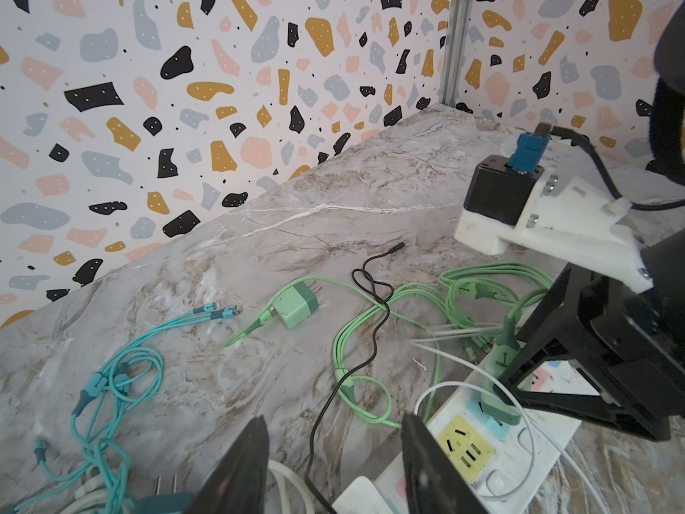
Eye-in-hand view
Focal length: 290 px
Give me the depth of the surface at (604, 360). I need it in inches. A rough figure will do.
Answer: about 5 inches
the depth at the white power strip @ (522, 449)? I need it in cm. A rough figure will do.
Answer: about 22 centimetres
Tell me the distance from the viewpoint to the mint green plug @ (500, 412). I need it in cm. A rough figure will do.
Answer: about 21 centimetres
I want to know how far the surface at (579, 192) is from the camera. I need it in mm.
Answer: about 150 millimetres
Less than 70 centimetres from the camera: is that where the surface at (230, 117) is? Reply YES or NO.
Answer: YES
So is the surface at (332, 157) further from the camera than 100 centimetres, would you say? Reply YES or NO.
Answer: NO
